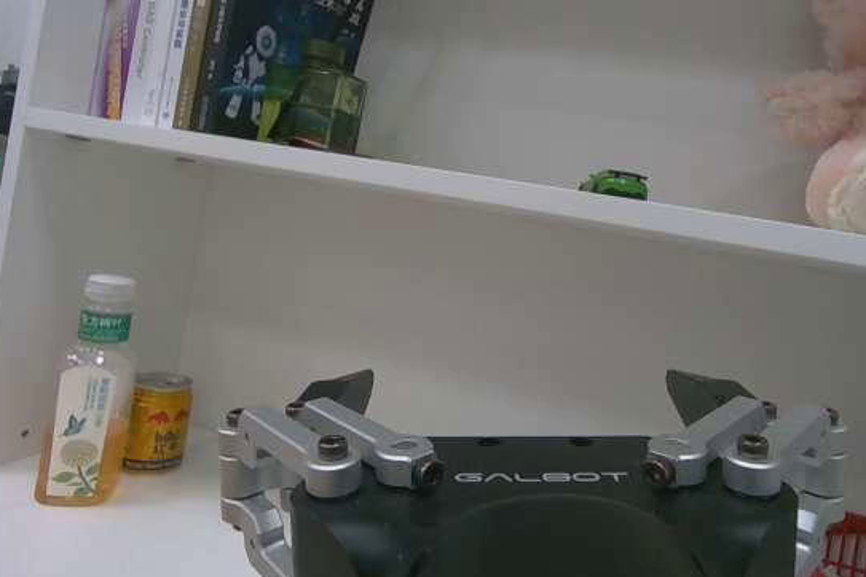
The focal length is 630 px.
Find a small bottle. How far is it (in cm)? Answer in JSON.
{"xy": [83, 443], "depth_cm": 55.1}
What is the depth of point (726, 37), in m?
0.616
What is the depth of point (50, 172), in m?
0.601
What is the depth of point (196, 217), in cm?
78.6
